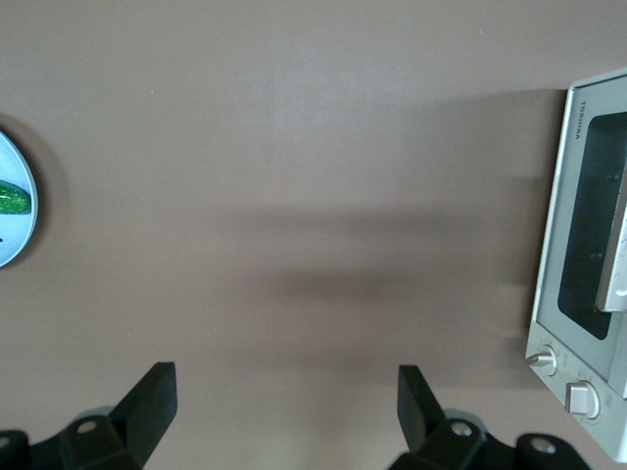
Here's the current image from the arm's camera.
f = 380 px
**So how far away from us is the knob at (582, 397) in this picture (cm)?**
Its depth is about 38.2 cm.

**How far left/right must the TCP travel to sit in line with the knob at (582, 397) (cm)?**
About 27.9 cm right, I think.

**Up or down in my own frame, to aim at the knob at (582, 397)?**
Looks like down.

